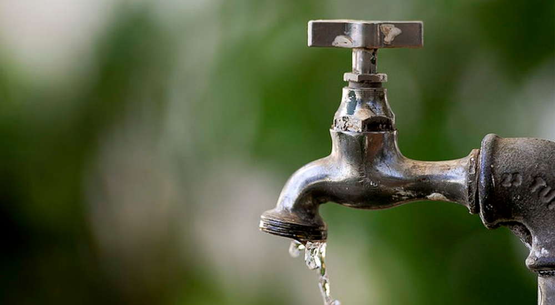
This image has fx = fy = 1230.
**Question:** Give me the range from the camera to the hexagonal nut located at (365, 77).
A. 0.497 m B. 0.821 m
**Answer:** A

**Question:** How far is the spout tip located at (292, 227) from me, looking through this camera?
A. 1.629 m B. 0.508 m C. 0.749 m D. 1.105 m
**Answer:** B

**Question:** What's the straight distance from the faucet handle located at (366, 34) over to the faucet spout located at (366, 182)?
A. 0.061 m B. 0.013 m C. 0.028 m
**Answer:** A

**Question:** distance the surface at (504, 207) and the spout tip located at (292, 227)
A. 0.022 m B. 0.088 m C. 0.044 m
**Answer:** B

